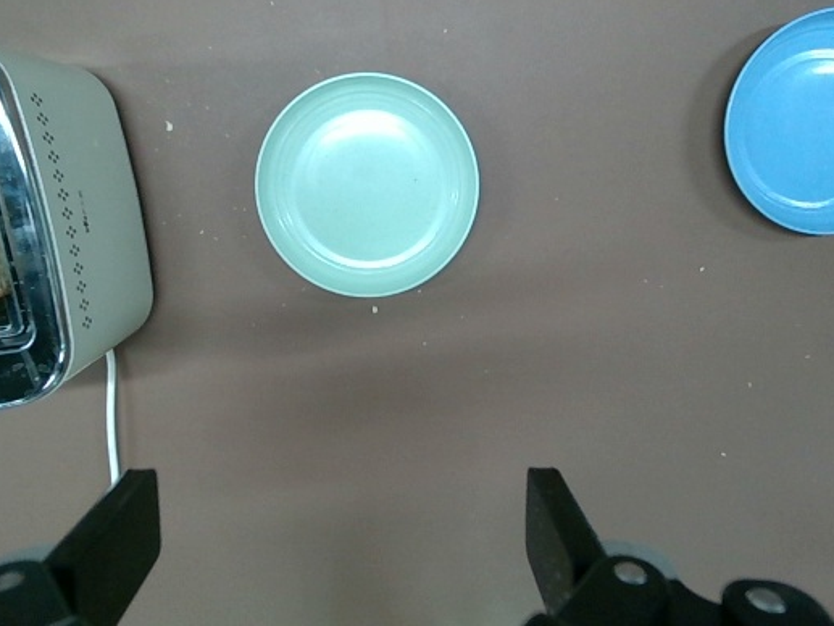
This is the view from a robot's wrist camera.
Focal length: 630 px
If the left side of the image is trimmed away right up to the gripper, is the toaster removed?

yes

To line up the gripper with the toaster, which way, right or left, should the toaster be moved in the camera's view?

right

